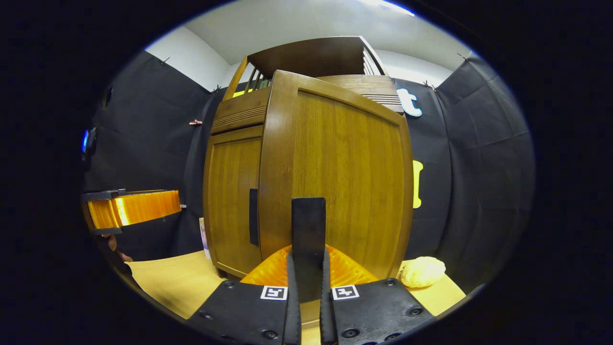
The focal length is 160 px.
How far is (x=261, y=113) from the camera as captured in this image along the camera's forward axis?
37.3cm

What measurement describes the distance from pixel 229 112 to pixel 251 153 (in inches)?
8.14

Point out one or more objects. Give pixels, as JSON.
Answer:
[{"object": "tan floor", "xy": [176, 278]}]

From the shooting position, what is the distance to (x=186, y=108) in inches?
31.74

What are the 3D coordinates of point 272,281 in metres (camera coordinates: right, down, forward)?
(-0.023, 0.078, 0.077)

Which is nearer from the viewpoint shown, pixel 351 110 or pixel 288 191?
pixel 288 191

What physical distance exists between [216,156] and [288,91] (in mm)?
358

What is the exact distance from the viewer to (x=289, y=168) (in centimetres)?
16.1

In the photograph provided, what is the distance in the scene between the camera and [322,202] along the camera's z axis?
0.405ft

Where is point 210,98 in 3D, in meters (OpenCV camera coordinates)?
(-0.893, -0.810, 1.034)

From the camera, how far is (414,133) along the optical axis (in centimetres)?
75.0

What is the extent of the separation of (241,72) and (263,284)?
0.837 metres

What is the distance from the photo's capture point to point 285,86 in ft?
0.524

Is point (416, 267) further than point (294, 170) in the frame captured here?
Yes

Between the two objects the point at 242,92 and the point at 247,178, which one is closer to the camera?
the point at 247,178

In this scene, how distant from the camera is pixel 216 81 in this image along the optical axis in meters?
1.349

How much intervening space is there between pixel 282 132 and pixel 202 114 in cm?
132.9

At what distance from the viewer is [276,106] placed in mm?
155
